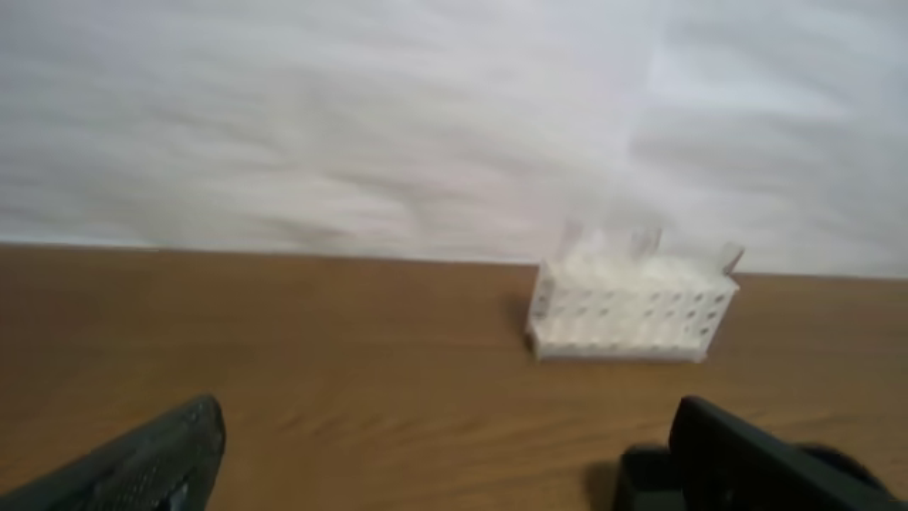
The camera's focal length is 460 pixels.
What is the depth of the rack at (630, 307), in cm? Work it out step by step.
Physical size: about 19.3 cm
Opposite edges: (533, 290), (730, 301)
Size in the image = sqrt((730 - 533)^2 + (301 - 290)^2) = 197 px
Distance from the camera = focal length * physical size / size in the image = 460 * 19.3 / 197 = 45.1 cm
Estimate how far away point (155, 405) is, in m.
0.358
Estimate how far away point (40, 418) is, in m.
0.338
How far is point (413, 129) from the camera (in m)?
0.533
